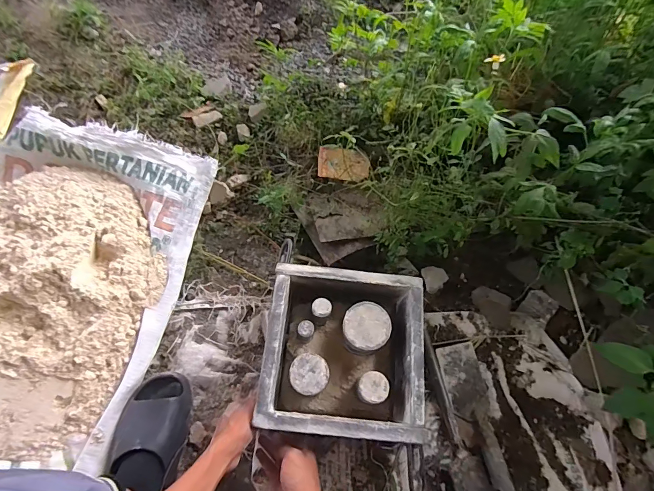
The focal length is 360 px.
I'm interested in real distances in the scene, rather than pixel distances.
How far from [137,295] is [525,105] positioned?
80.1 cm

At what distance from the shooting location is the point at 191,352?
0.648m

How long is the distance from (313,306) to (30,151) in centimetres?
71.6

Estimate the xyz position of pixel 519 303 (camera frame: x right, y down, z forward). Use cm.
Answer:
(37.2, 11.1, 69.2)

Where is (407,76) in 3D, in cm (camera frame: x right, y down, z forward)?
(16.1, -33.8, 71.8)

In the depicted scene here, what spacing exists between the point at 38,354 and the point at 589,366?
931 mm

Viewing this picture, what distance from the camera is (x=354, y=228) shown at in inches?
28.64

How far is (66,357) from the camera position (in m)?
0.608

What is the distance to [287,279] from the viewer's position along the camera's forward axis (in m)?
0.574

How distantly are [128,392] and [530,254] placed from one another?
0.774 meters

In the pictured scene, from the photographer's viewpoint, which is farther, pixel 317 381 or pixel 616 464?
pixel 616 464

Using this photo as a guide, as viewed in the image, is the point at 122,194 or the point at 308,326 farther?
the point at 122,194

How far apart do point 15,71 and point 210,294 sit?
76.9cm

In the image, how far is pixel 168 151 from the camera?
78.5 centimetres

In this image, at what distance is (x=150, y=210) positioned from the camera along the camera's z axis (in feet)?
2.467

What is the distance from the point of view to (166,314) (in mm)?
667

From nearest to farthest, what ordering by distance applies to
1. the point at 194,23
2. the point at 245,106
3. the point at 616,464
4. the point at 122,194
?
the point at 616,464 → the point at 122,194 → the point at 245,106 → the point at 194,23

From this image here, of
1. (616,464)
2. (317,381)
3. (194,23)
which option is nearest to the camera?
(317,381)

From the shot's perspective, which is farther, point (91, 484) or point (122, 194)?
point (122, 194)

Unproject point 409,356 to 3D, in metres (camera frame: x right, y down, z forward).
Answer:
(0.124, 0.167, 0.539)

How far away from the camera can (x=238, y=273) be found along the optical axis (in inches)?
28.62

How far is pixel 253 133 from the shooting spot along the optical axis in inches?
34.07

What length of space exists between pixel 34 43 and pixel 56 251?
684 millimetres
